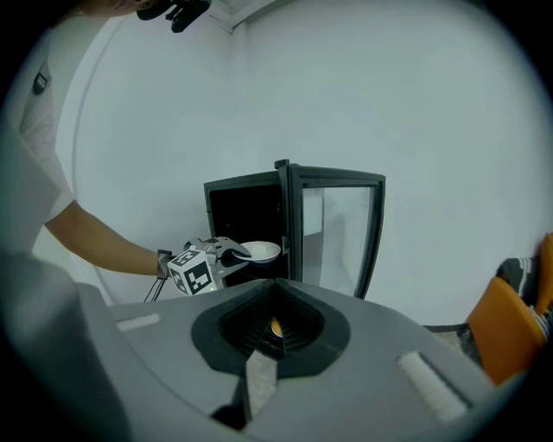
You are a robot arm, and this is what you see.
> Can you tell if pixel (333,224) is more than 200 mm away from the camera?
Yes
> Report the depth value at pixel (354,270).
446 mm
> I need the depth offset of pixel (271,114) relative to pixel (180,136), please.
144 mm
